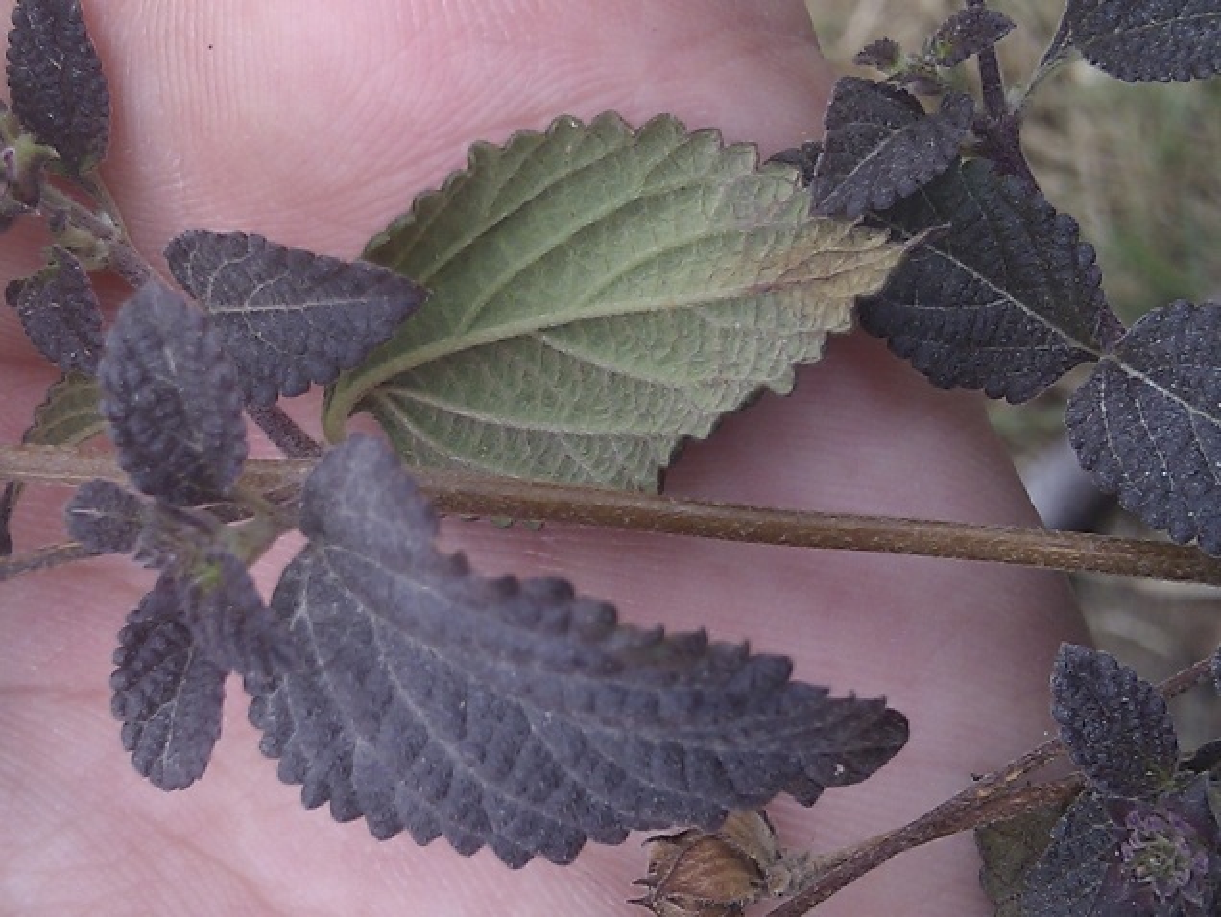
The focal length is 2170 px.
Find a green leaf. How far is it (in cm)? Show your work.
Position in the image: (601, 300)
Endpoints: (331, 392), (884, 236)
Apparent size = sqrt((884 - 331)**2 + (392 - 236)**2) = 575 px
True size ~ 3.7 cm
Depth = focal length * true size / apparent size = 2170 * 3.7 / 575 = 14.0 cm
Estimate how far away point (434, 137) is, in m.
0.158
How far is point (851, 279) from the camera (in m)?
0.133
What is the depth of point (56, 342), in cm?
13.4
